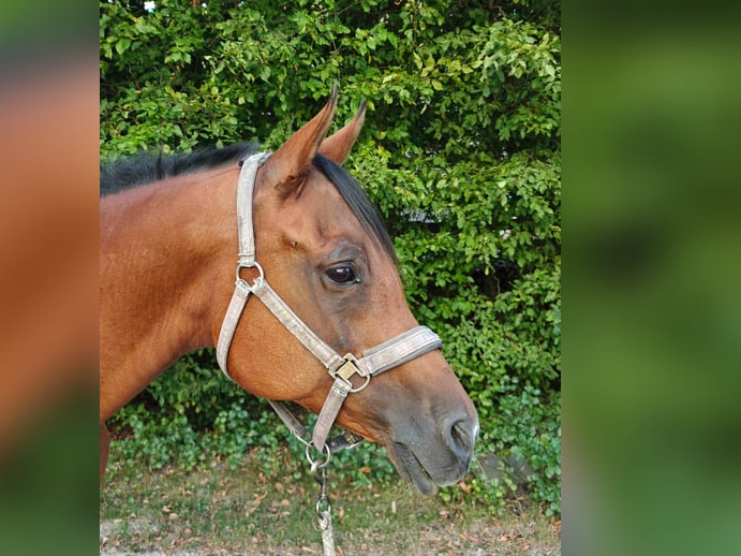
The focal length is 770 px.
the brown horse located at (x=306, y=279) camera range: 45 in
